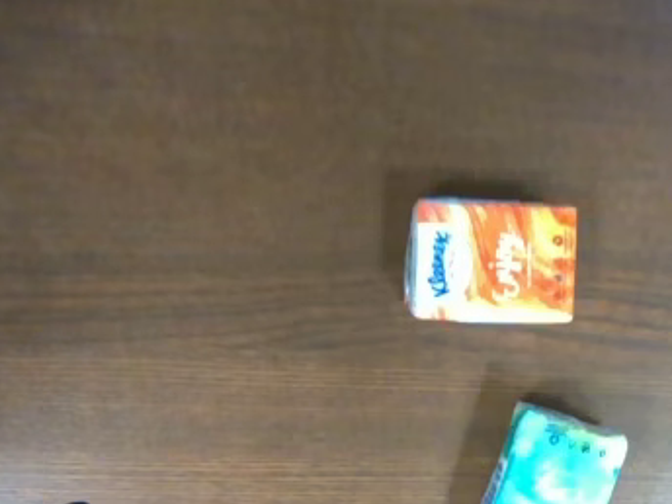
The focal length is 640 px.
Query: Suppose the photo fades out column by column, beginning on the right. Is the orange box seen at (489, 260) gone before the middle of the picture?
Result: yes
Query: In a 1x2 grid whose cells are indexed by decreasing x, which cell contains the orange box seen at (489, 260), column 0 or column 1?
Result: column 0
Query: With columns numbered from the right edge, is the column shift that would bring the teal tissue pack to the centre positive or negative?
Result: positive
